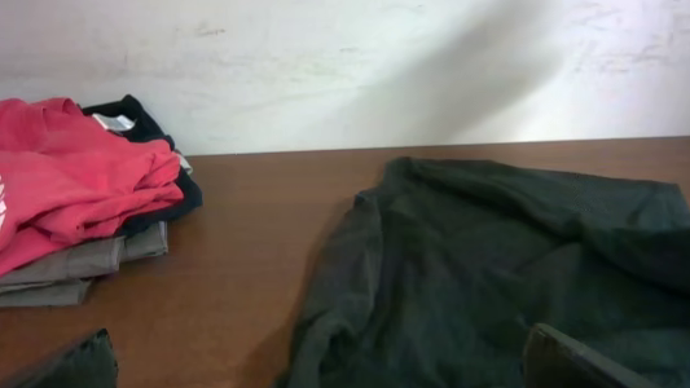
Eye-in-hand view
Based on this photo, what's the distance between the wall at (322, 44) and the red shirt at (23, 188)?
about 0.387 m
At what distance from the camera does the wall at (322, 44) appear?
about 0.567 m
So how far is pixel (383, 106) from the green T-shirt at (515, 264)?
about 0.310 m
Say the depth of the red shirt at (23, 188).
about 0.329 m
In this image, is pixel (644, 282) over 0.8 m away from the camera?
no
Find the depth of pixel (214, 348).
about 0.302 m
Determine the additional camera distance of the green T-shirt at (515, 264) over pixel (48, 386).
about 0.341 m
What's the camera depth reading for pixel (132, 294)?
about 0.347 m
